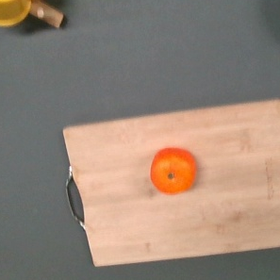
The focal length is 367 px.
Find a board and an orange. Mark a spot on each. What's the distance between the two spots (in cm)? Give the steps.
Board: at (232, 218), depth ≈ 59.1 cm
Orange: at (174, 171), depth ≈ 51.0 cm
Difference across the image ≈ 12.0 cm
Depth difference = 59.1 - 51.0 = 8.1 cm
Total distance = sqrt(difference across the image^2 + depth difference^2) = sqrt(12.0^2 + 8.1^2) = 14.5 cm
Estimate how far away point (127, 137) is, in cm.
55.4
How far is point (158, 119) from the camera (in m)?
0.545
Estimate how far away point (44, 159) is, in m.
0.580
